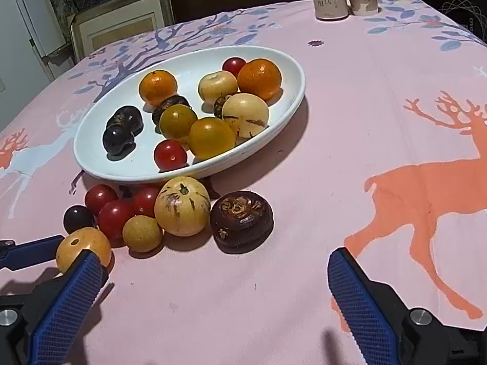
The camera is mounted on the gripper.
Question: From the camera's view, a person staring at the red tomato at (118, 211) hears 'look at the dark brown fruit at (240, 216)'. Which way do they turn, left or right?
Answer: right

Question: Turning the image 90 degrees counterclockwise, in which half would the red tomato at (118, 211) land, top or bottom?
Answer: bottom

